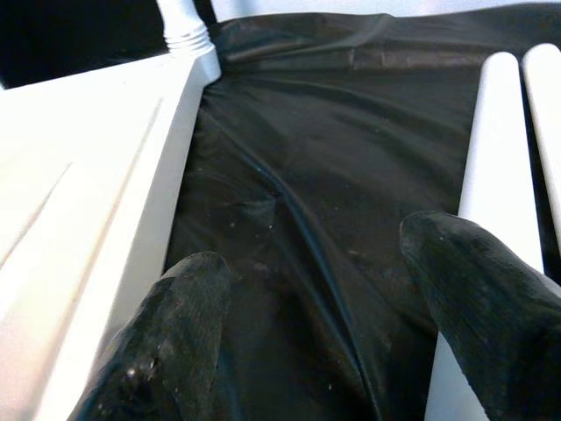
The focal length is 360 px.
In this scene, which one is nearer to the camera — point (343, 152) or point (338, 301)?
point (338, 301)

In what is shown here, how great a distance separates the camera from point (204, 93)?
1.166ft

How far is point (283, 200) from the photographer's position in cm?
20.3

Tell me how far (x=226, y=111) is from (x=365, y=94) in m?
0.13

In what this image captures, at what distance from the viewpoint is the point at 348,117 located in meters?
0.29

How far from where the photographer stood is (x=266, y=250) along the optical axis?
0.583 ft

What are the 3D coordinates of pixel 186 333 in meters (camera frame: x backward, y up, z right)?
(-0.069, -0.025, -0.018)

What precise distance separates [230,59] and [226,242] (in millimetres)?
312

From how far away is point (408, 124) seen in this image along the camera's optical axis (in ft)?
0.88

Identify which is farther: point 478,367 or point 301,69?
point 301,69

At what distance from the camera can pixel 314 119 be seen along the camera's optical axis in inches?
11.46

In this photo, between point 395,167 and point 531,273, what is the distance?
163 mm

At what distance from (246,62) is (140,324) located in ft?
1.33

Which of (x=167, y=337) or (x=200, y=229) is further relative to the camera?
(x=200, y=229)

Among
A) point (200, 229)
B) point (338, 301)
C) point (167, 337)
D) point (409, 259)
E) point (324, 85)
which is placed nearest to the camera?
point (167, 337)

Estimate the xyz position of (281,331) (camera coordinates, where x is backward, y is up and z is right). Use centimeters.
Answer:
(-13.6, -4.8, 0.0)

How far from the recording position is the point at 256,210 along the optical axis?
0.20 meters

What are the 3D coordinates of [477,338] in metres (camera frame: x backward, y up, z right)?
(-0.066, -0.025, 0.037)

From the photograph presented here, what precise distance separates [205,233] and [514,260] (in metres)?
0.15

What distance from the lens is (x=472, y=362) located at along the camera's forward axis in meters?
0.07

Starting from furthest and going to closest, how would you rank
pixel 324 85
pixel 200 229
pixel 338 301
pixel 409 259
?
pixel 324 85, pixel 200 229, pixel 338 301, pixel 409 259

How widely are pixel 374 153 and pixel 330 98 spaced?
0.354 feet

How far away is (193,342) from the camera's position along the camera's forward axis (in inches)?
2.77
